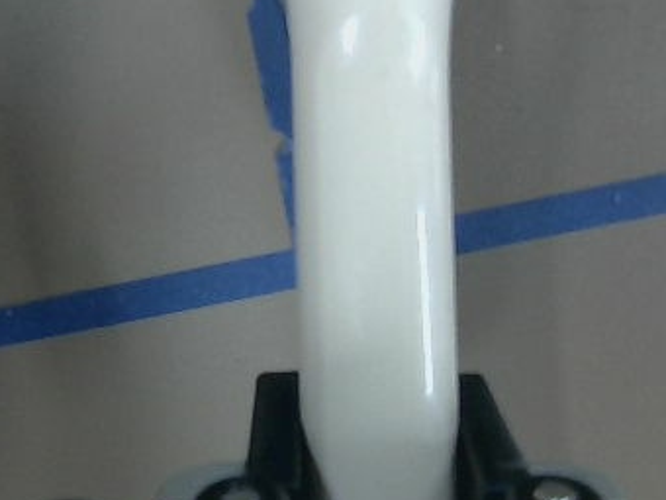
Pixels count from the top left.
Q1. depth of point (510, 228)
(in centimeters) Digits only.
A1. 21.5

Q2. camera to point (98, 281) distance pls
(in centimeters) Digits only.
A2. 21.0

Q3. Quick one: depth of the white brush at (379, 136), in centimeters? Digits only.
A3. 13.4

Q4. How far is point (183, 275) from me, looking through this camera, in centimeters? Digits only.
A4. 21.1

